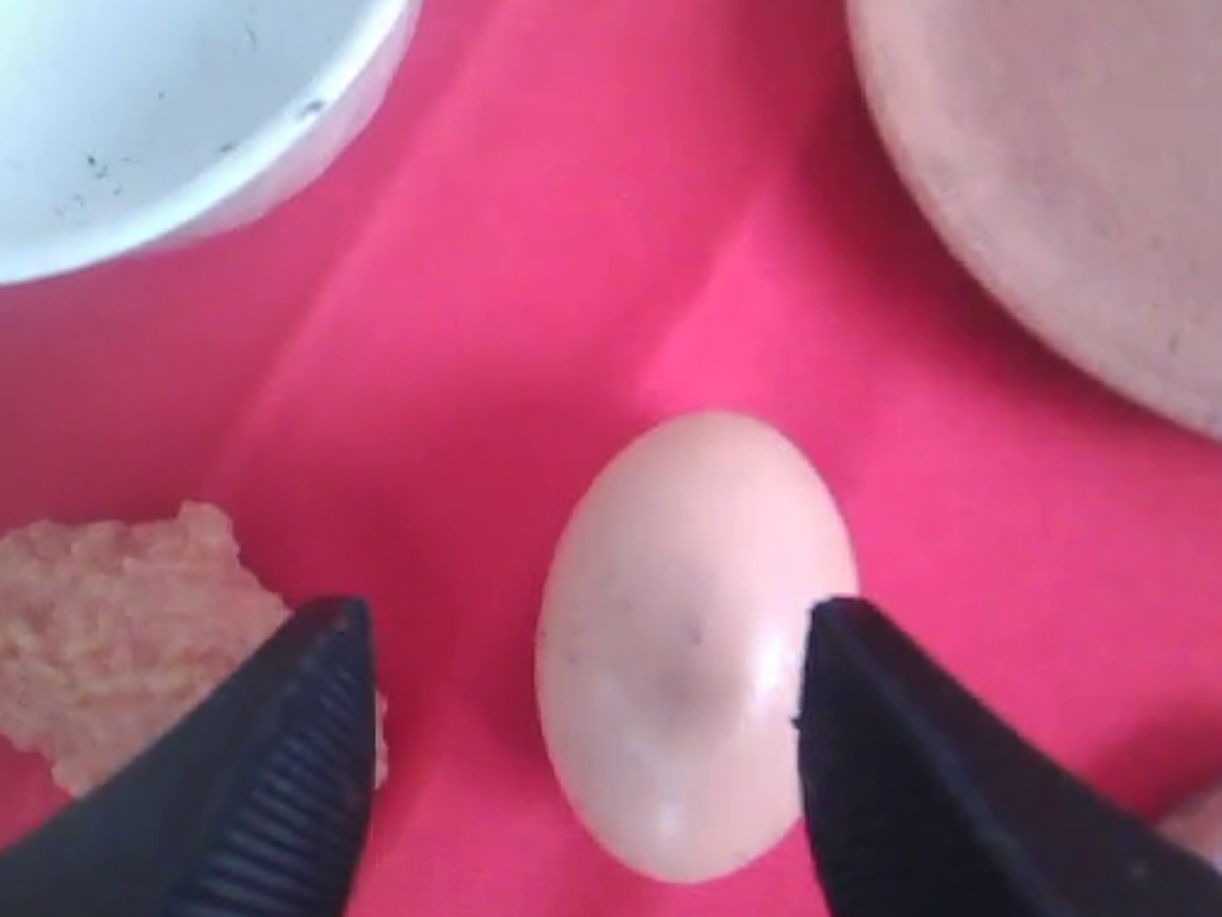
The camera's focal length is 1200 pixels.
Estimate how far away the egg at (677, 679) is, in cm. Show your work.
Actual size ≈ 5.8 cm
Endpoints: (630, 866), (744, 415)
Apparent size = sqrt((744 - 630)^2 + (866 - 415)^2) = 465 px
Distance = focal length * actual size / apparent size = 1200 * 5.8 / 465 = 15.0 cm
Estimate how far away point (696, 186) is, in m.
0.192
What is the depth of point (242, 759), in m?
0.085
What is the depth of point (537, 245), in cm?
19.4
